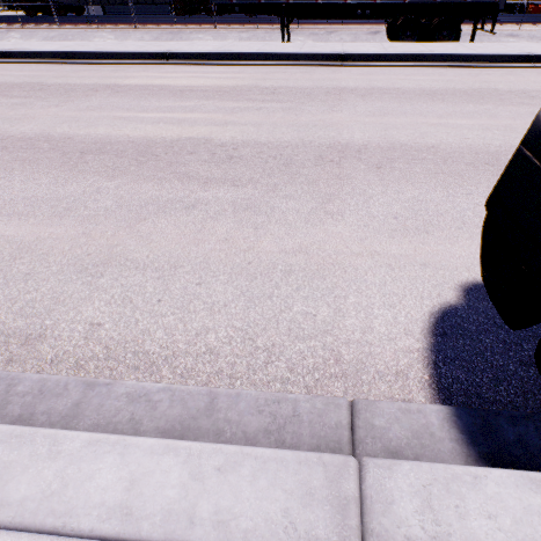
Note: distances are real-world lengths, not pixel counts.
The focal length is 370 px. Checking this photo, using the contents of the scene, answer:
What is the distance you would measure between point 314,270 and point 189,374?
117cm

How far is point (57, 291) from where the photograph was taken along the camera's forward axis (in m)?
2.64

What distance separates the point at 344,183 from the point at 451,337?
2264mm

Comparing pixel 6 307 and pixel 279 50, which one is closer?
pixel 6 307

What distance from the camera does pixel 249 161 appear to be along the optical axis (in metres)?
4.53

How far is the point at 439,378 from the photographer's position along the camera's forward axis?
1.87 m

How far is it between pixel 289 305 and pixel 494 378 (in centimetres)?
123

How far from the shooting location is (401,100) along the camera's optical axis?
6.89 metres

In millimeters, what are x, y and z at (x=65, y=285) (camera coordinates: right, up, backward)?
(-1417, -109, -2688)

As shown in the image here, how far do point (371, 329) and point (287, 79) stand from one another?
322 inches

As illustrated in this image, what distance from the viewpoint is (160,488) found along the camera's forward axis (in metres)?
1.25

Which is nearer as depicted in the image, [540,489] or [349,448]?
[540,489]

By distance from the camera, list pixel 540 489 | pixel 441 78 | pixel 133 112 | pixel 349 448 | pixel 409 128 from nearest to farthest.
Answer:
1. pixel 540 489
2. pixel 349 448
3. pixel 409 128
4. pixel 133 112
5. pixel 441 78

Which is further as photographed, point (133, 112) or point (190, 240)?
point (133, 112)

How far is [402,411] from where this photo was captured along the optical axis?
1657mm

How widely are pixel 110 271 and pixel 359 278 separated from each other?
1810 millimetres

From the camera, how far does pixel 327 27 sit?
60.9 ft

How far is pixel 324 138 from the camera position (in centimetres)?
517

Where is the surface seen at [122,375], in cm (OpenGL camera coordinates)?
(-78, -56, -202)

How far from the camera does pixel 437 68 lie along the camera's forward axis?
961 centimetres

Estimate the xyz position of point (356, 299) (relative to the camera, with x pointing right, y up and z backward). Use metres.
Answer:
(0.57, -0.19, -2.41)

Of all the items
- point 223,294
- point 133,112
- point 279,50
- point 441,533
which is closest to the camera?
point 441,533

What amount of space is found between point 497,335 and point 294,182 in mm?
2549
